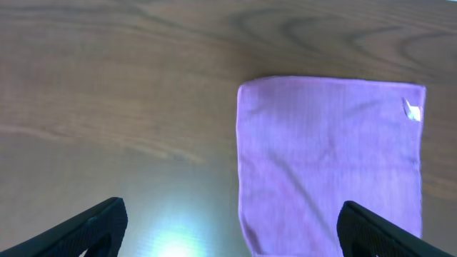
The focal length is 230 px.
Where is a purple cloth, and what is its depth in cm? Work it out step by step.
Location: (329, 134)
Opposite edges: (238, 165), (419, 169)
Span in pixels = √((419 − 238)² + (169 − 165)²) = 181 px
Real span ≈ 28.9 cm
Distance from the camera = focal length × real span ÷ span in pixels = 230 × 28.9 ÷ 181 = 36.7 cm
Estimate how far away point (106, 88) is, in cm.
38.6
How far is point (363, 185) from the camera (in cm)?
36.1
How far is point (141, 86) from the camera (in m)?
0.386
